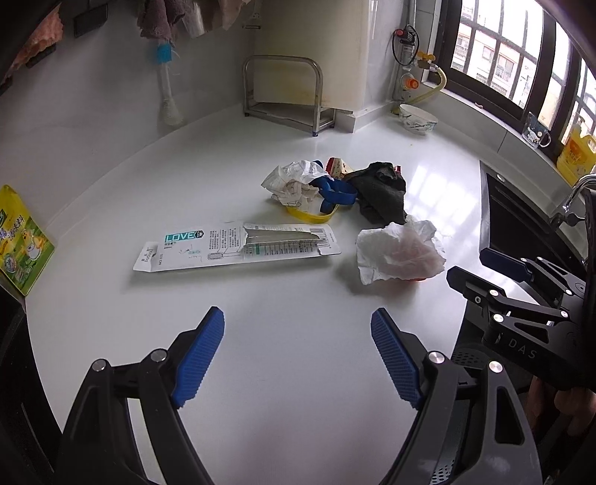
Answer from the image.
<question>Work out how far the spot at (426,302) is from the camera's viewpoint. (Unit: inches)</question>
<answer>8.9 in.</answer>
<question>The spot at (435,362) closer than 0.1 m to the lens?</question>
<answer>Yes.</answer>
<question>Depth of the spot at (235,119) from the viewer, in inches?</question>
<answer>19.4 in.</answer>
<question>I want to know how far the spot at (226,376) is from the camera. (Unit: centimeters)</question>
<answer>17.5 cm.</answer>
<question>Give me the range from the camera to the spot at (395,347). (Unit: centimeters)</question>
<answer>8.4 cm.</answer>
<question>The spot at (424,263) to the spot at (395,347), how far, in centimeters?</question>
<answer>14.9 cm.</answer>
